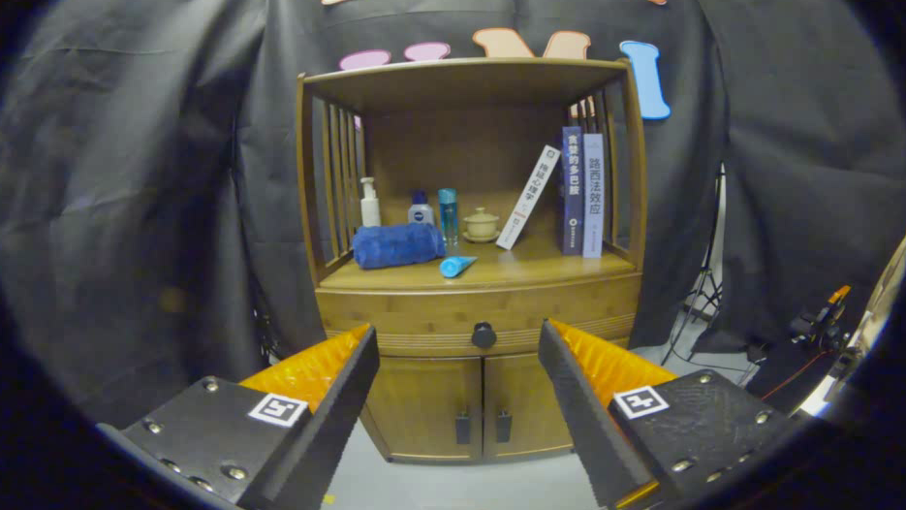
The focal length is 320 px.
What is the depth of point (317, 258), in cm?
48.2
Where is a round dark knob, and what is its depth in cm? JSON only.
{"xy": [484, 334], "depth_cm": 45.9}
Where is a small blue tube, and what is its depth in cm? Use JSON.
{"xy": [453, 265], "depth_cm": 49.9}
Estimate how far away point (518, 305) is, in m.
0.470
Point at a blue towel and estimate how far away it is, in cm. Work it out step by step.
Location: (393, 245)
Endpoints: (354, 249), (443, 241)
Size in the image = sqrt((443 - 354)^2 + (249 - 241)^2) = 89 px
Actual size ≈ 17.0 cm
Distance = focal length * actual size / size in the image = 320 * 17.0 / 89 = 61.1 cm
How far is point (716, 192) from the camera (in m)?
0.930
